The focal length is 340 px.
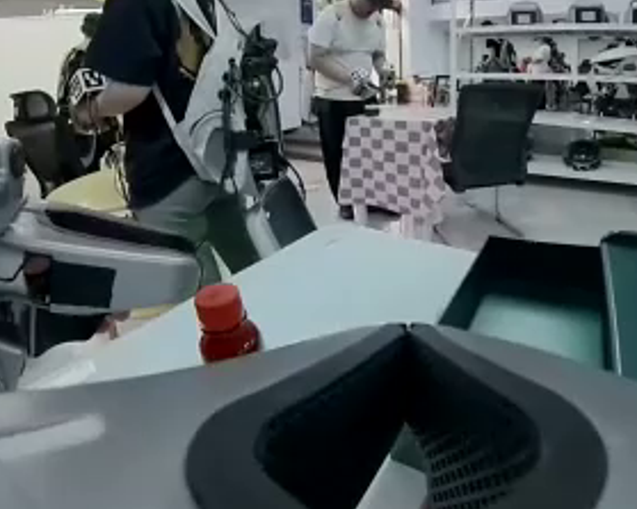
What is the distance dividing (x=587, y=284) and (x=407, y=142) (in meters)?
1.65

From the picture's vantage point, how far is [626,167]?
7.148 ft

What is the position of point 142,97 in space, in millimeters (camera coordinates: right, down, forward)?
(-422, -335, 734)

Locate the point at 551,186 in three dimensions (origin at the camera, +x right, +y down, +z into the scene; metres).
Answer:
(2.003, -0.521, 2.499)

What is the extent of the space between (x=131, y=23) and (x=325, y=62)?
155.4 cm

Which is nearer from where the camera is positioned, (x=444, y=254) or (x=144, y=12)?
(x=444, y=254)

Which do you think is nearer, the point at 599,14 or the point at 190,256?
the point at 190,256

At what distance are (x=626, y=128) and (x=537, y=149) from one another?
0.93 m

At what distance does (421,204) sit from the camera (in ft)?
6.12

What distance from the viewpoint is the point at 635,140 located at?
2.21m

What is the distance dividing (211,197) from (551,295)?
0.84 meters

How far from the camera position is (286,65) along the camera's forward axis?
15.322ft

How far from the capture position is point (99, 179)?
131.1 cm

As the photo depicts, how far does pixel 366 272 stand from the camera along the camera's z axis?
17.74 inches

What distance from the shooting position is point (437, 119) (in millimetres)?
1684

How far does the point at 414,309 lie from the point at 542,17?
3.13 metres

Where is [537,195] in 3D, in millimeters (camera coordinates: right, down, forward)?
(1745, -415, 2371)

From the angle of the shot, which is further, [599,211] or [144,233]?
[599,211]

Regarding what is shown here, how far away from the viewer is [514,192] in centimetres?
247.9

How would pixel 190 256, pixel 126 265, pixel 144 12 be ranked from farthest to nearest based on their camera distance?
pixel 144 12 > pixel 190 256 > pixel 126 265

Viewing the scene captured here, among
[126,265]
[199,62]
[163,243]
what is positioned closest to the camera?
[126,265]

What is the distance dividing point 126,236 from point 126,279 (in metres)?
0.06

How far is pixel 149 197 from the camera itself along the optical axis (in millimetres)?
883
